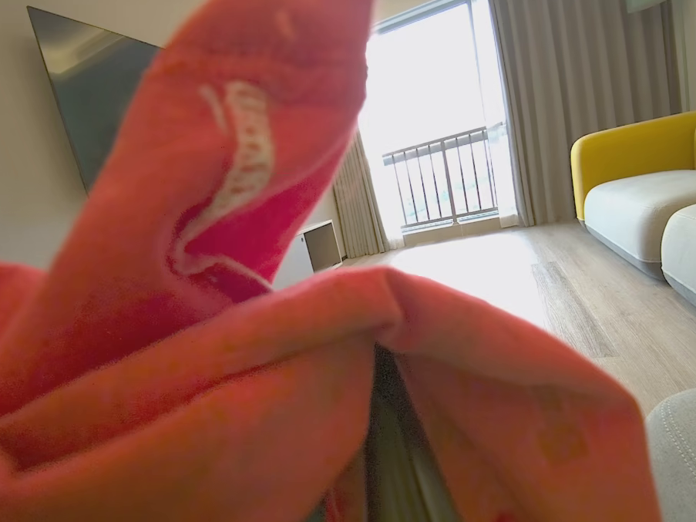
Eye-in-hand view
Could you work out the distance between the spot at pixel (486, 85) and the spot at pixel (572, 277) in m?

2.05

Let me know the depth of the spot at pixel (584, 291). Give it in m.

1.59

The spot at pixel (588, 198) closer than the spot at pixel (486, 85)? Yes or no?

yes

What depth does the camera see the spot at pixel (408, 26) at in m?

3.26

